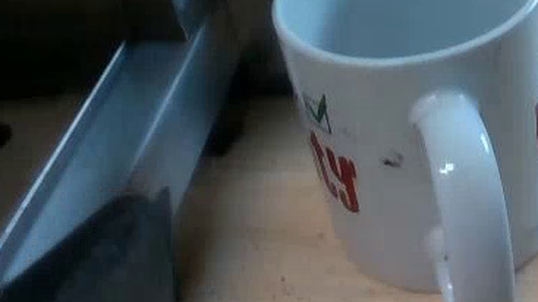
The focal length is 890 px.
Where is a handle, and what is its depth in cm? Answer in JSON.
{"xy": [469, 241], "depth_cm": 21.8}
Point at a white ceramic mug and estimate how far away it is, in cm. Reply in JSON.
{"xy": [411, 24], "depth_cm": 31.5}
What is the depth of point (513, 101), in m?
0.254
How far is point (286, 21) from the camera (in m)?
0.262
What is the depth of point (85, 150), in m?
0.288
